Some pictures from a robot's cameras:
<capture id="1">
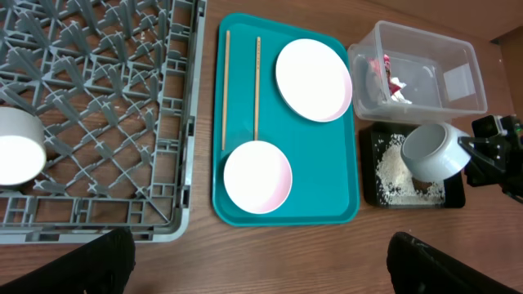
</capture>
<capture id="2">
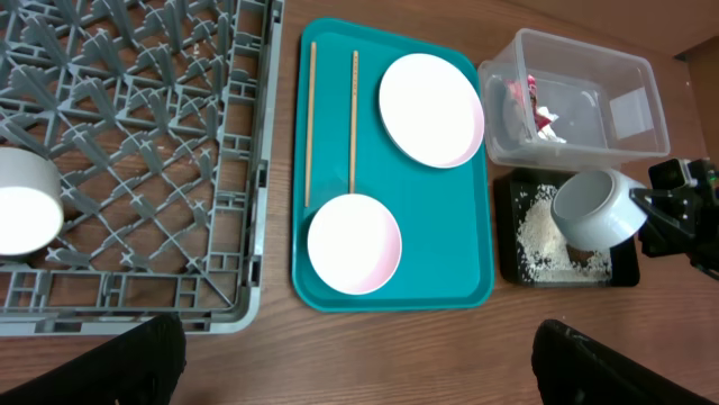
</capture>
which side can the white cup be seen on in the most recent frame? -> right
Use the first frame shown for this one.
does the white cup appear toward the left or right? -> right
